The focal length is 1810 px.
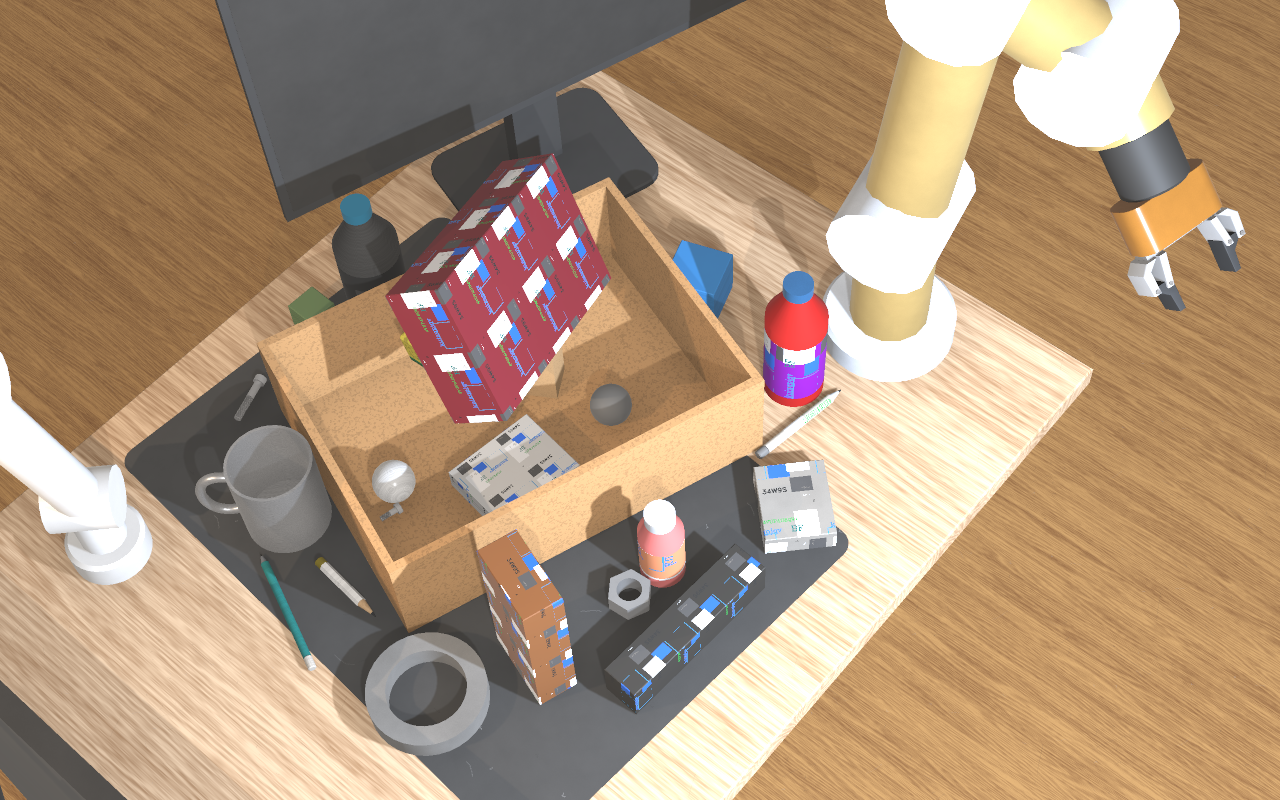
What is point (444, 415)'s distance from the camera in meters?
1.859

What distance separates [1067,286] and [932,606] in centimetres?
65.4

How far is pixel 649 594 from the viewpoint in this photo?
67.81 inches

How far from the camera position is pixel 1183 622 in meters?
2.673

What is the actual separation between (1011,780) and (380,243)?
1.283 m

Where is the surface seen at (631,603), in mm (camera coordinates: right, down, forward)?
(-8, 193, 1711)

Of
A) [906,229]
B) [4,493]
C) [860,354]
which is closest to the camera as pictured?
[906,229]

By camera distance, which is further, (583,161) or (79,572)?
(583,161)

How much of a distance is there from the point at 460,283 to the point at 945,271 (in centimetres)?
157.1

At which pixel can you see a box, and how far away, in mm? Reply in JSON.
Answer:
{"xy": [528, 616], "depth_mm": 1537}

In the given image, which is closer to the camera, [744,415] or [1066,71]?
[1066,71]

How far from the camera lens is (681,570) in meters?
1.733

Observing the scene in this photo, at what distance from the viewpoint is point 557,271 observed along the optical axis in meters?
1.764

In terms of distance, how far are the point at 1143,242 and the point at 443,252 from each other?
629mm

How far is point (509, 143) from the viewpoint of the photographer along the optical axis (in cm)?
200.8

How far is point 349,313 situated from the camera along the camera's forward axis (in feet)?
5.912

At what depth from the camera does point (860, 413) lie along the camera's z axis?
184.4 centimetres

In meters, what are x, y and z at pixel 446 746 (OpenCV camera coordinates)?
(-0.177, 0.316, 1.648)
